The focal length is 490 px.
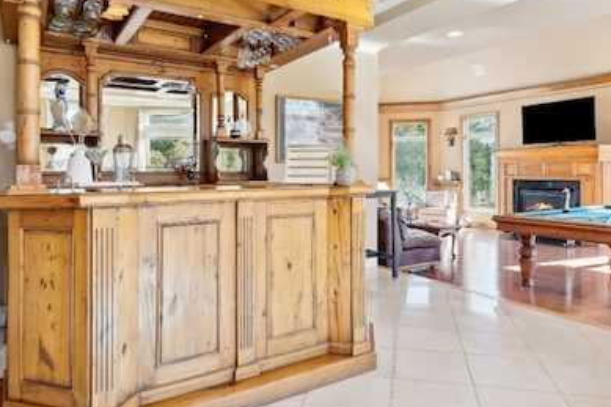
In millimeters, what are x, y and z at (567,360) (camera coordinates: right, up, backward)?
(1572, -932, -2947)

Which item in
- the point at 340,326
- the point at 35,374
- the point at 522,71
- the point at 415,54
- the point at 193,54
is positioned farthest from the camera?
the point at 522,71

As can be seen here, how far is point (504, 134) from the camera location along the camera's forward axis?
9.99 meters

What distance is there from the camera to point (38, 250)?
2050 millimetres

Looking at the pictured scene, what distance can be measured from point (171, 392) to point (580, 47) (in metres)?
8.19

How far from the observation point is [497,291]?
5.01 m

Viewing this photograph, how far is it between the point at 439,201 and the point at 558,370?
25.6 feet

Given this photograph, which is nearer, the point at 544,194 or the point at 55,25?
the point at 55,25

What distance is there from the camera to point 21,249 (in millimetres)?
2065

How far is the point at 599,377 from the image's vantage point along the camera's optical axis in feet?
8.85

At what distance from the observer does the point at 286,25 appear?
2.87 m

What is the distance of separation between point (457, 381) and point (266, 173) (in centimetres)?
262

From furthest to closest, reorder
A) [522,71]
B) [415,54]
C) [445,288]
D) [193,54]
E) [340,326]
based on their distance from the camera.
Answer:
[522,71]
[415,54]
[445,288]
[193,54]
[340,326]

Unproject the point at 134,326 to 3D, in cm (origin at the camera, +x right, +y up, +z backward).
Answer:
(-73, -52, -212)

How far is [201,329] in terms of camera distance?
2.34 meters

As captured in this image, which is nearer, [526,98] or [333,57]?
[333,57]

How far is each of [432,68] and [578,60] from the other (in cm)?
278

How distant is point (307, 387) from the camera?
2.55m

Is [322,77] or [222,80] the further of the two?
[322,77]

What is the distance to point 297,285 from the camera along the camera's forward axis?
265 cm

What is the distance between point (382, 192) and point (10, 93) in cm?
340

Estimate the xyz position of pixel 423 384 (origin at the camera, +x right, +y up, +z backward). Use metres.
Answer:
(0.63, -0.95, -2.63)

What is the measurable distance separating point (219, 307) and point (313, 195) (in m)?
0.75
